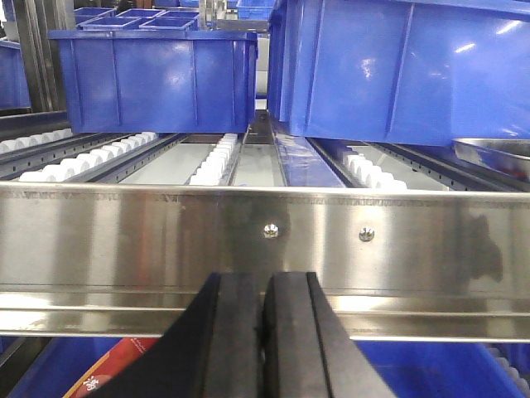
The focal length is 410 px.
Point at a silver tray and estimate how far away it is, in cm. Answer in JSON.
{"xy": [499, 159], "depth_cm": 38.6}
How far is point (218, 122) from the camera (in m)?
0.746
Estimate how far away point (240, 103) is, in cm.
73.9
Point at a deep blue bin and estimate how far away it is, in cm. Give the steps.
Pixel: (13, 86)
Edges: (15, 43), (15, 107)
Span in pixels = 107 - 43 = 64 px
Physical span ~ 15.0 cm
Depth = focal length * physical span / span in pixels = 410 * 15.0 / 64 = 96.1 cm
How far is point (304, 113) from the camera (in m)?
0.517
